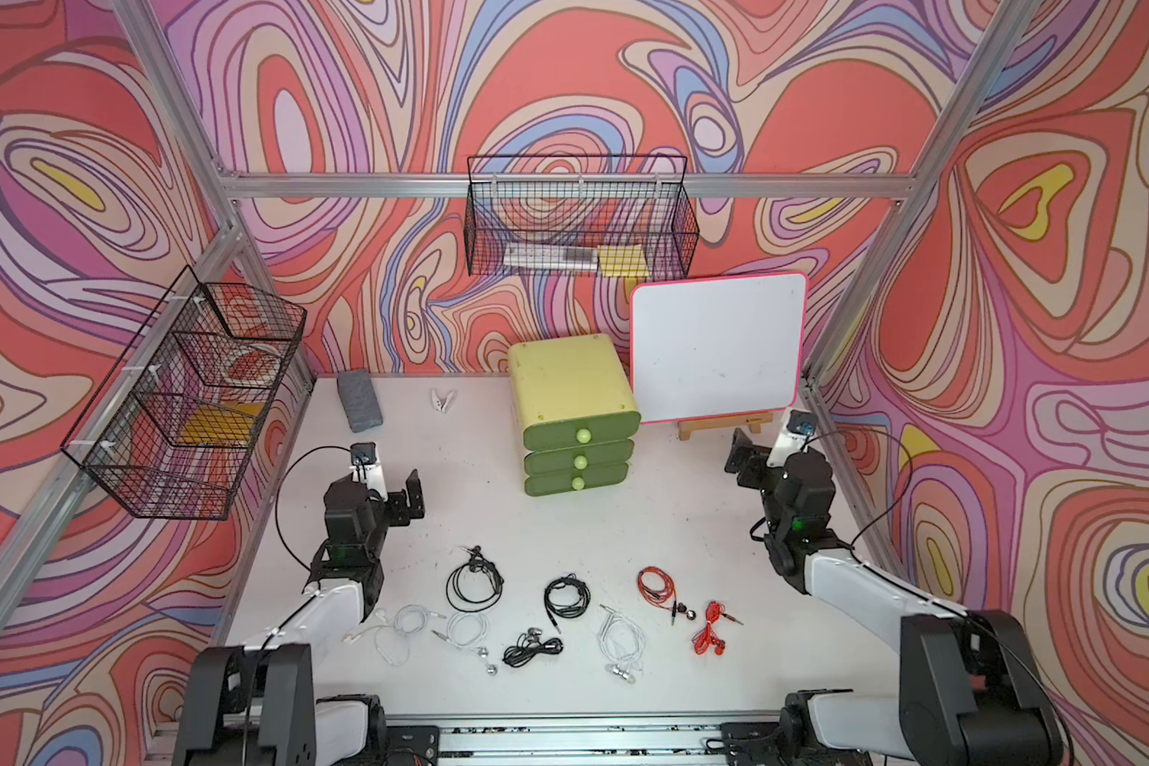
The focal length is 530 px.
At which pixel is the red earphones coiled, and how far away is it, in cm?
(658, 588), 90.9 cm
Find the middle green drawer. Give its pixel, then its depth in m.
(609, 453), 0.934 m
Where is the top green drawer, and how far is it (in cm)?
(626, 426), 87.5 cm
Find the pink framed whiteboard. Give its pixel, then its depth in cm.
(701, 347), 102.2 cm
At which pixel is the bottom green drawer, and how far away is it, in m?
(596, 478), 1.005 m
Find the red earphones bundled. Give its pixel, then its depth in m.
(705, 640), 0.832 m
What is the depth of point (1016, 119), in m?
0.733
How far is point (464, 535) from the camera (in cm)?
97.9
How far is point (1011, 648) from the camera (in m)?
0.443
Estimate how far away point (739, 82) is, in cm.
81.7
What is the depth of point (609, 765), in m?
0.744
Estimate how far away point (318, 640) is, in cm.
52.7
